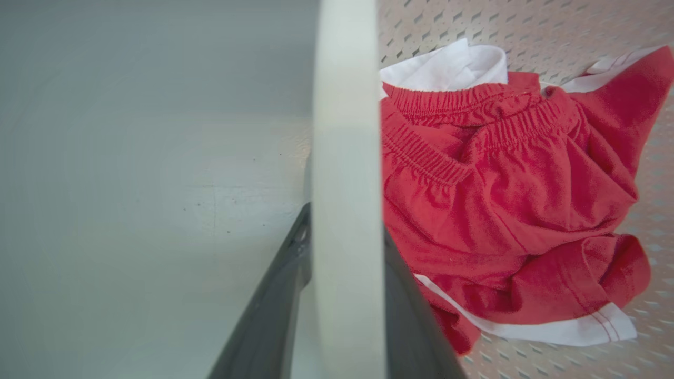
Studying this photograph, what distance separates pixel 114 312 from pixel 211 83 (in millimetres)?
184

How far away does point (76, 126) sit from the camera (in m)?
0.175

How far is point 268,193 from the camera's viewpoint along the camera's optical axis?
0.197 m

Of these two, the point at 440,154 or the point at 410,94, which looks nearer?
the point at 440,154

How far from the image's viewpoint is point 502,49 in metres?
0.164

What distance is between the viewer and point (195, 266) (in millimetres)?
191

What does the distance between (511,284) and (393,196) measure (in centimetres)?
11.3

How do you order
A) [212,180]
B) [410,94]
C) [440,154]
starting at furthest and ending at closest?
[212,180]
[410,94]
[440,154]

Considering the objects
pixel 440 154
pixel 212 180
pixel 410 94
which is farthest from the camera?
pixel 212 180

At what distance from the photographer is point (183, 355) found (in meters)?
0.191

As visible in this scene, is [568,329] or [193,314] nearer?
[568,329]

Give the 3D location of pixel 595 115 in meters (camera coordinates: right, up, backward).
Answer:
(0.192, 0.064, -0.183)

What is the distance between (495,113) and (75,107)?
0.280 m

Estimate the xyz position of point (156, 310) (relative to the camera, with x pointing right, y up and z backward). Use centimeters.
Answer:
(-13.5, -8.1, -18.7)

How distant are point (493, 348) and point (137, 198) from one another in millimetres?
261

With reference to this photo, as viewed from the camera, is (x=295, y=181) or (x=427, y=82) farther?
(x=295, y=181)

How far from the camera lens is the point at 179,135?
18.6 centimetres

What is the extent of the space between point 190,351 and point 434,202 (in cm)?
20.7

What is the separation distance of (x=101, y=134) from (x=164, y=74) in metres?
0.062

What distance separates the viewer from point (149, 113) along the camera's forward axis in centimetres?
18.3

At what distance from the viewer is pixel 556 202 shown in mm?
150

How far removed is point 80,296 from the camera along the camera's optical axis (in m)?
0.179

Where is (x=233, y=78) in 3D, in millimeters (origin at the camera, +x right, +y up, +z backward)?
(-78, 92, -191)
